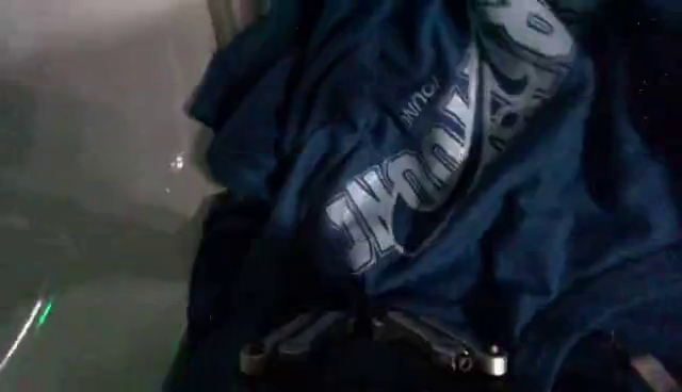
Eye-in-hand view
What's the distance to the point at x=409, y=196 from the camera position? ~16.4 cm
